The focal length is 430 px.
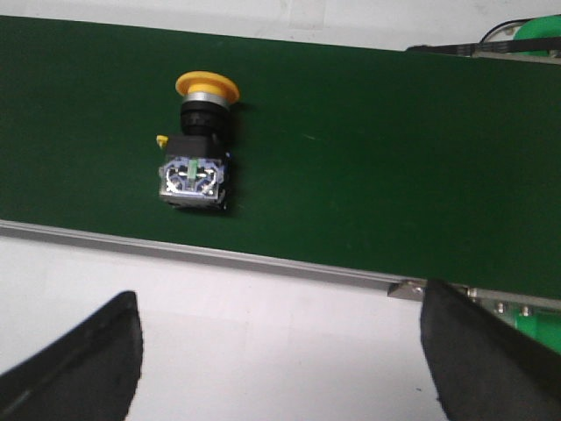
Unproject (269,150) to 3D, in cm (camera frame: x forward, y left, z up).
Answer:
(27.4, 0.9, 3.3)

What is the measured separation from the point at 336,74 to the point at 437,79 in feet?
0.22

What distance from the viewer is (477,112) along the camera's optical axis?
0.27 meters

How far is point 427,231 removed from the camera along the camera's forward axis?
0.25m

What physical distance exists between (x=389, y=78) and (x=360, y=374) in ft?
0.66

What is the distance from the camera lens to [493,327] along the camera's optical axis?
8.8cm

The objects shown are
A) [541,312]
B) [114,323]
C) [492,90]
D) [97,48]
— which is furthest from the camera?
[97,48]

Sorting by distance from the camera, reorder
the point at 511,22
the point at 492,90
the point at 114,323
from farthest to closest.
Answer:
the point at 511,22, the point at 492,90, the point at 114,323

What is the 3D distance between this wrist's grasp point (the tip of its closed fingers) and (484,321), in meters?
0.05

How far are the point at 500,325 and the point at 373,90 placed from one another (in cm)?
21.7

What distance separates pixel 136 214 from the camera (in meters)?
0.27

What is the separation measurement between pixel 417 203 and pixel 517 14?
23.4 centimetres

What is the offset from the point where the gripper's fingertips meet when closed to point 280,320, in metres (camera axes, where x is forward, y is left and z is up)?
(0.195, 0.003, -0.055)

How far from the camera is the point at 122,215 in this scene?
26.6 centimetres

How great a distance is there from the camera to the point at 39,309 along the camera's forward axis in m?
0.32

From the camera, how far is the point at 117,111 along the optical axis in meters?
0.29

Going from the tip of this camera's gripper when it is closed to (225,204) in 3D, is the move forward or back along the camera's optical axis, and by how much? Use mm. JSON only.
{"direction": "forward", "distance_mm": 147}

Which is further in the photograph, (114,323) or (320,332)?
(320,332)

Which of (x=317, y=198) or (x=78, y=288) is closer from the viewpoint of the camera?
(x=317, y=198)

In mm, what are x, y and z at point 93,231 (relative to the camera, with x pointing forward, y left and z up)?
(264, 116, -18)

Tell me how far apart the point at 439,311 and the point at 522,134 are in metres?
0.21

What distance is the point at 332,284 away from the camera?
319 millimetres

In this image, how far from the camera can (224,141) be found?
27.5 cm

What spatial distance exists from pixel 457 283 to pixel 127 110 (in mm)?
232

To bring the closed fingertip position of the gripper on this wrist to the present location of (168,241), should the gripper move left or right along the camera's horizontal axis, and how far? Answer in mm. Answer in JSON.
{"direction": "left", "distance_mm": 70}

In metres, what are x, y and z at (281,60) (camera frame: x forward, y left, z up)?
(0.293, 0.001, 0.095)

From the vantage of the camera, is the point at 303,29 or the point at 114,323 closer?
the point at 114,323
